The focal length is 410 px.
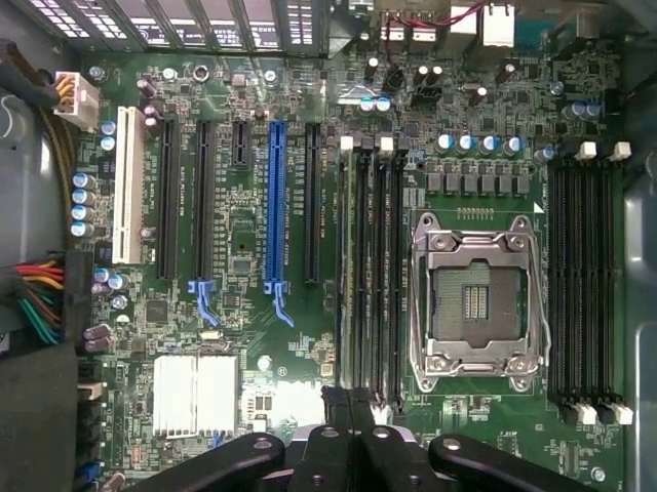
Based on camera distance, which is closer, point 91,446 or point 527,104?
point 91,446

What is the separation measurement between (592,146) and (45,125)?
0.30 meters

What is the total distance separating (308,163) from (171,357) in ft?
0.45

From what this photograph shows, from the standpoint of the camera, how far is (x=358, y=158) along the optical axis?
0.23m

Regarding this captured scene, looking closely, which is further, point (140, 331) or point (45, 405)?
point (140, 331)

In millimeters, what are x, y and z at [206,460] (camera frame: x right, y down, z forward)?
(-27, 48, 91)

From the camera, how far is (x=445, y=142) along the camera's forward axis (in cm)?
23.5

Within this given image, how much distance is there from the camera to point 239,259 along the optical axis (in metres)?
0.24

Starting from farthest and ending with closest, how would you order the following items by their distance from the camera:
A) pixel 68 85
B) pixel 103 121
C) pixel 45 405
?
pixel 103 121, pixel 68 85, pixel 45 405

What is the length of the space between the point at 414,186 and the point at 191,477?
0.20 meters

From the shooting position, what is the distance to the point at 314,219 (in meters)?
0.24

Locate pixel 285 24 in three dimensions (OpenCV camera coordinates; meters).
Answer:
(-0.022, -0.119, 0.211)

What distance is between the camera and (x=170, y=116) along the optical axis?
0.24 m

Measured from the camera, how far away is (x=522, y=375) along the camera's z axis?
0.24 meters

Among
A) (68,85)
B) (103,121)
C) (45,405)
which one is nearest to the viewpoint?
(45,405)

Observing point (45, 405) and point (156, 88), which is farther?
point (156, 88)

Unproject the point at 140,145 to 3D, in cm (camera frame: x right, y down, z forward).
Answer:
(-10.8, -6.1, 23.1)

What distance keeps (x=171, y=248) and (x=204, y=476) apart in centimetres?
16.9

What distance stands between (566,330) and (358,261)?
5.17 inches

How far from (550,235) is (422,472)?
0.20 m

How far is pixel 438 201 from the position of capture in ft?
0.79

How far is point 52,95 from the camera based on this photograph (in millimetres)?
195

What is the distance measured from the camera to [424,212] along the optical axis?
9.52 inches
